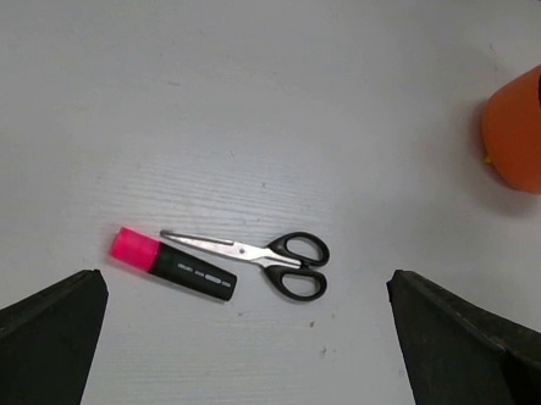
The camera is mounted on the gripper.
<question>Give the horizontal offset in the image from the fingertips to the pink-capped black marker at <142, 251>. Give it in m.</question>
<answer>0.09 meters to the left</answer>
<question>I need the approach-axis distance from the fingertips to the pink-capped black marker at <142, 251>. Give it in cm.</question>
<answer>14 centimeters</answer>
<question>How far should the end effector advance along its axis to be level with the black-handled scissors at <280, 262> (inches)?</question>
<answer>7 inches</answer>
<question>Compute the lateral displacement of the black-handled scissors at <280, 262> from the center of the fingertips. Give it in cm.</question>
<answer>2 centimeters to the right</answer>
